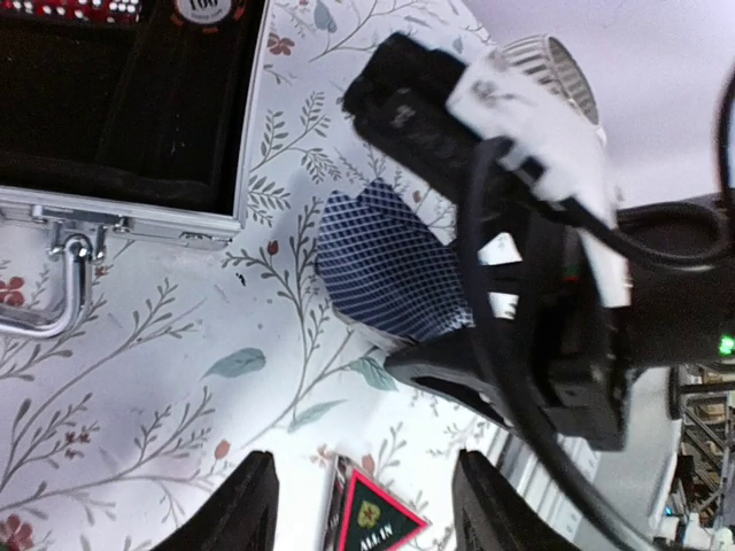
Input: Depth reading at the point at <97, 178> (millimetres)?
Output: 94 millimeters.
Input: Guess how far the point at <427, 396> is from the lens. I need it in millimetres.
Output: 198 millimeters.
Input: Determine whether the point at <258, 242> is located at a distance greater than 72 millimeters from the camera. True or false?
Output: True.
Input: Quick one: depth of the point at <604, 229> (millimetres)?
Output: 89 millimeters.
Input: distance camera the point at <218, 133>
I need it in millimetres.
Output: 133 millimeters.
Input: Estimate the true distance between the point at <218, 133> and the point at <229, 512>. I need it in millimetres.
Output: 124 millimeters.
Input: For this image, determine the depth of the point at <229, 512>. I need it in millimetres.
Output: 62 millimeters.
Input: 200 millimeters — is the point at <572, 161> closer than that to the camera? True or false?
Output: True.
